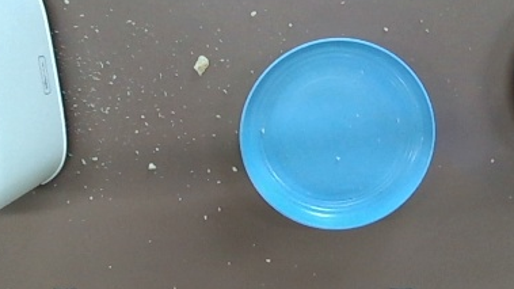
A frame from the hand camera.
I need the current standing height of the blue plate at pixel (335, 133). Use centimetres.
1.8
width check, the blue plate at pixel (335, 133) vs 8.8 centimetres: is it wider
yep
